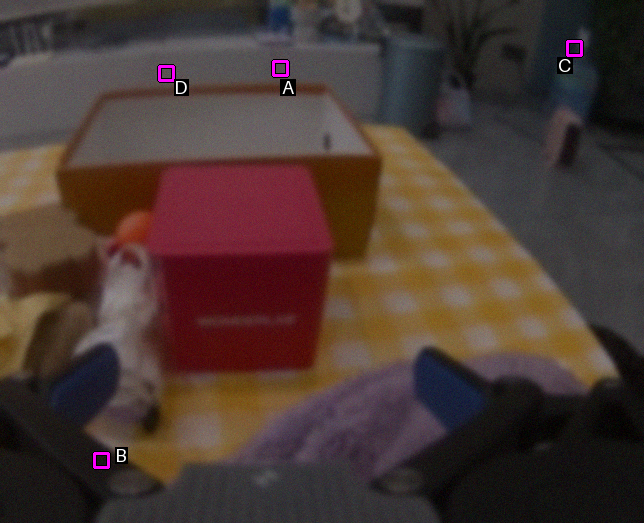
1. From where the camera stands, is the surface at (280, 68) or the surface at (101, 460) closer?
the surface at (101, 460)
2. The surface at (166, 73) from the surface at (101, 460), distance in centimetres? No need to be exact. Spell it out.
one hundred eighty-eight centimetres
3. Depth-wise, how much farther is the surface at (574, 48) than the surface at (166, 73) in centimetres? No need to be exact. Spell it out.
sixty centimetres
